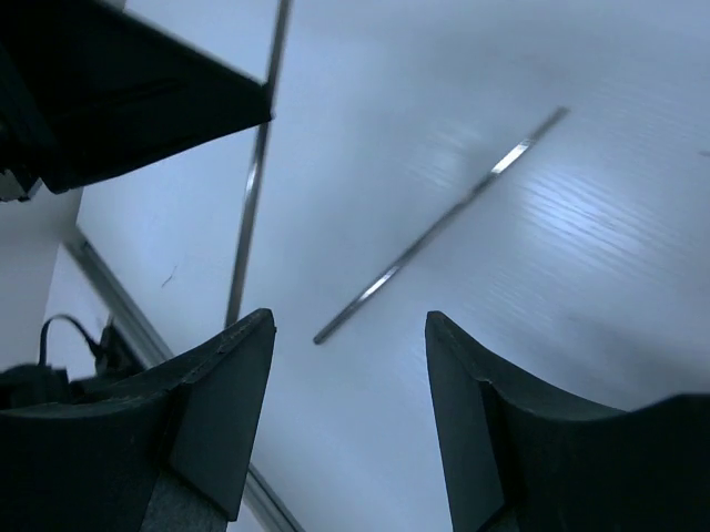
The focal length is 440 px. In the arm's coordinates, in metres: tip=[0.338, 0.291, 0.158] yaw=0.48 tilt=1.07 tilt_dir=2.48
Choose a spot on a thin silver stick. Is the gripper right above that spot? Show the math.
Thin silver stick: pixel (560, 111)
Going straight down, the gripper lands at: (497, 303)
Gap right in the image ≈ 0.039 m
Gap up in the image ≈ 0.105 m
Image right, in the arm's axes = (cos(yaw), sin(yaw)) = (cos(0.48), sin(0.48)) = (0.887, 0.462)
Image up, in the arm's axes = (-sin(yaw), cos(yaw)) = (-0.462, 0.887)
Move = gap right × image right + gap up × image up = 0.039 × (0.887, 0.462) + 0.105 × (-0.462, 0.887) = (-0.014, 0.111) m
New position = tip + move = (0.338, 0.291) + (-0.014, 0.111) = (0.324, 0.402) m
Length of the move = √((-0.014)² + 0.111²) = 0.112 m
Lined up (within 0.02 m)? 0.112 ≥ 0.02, so no
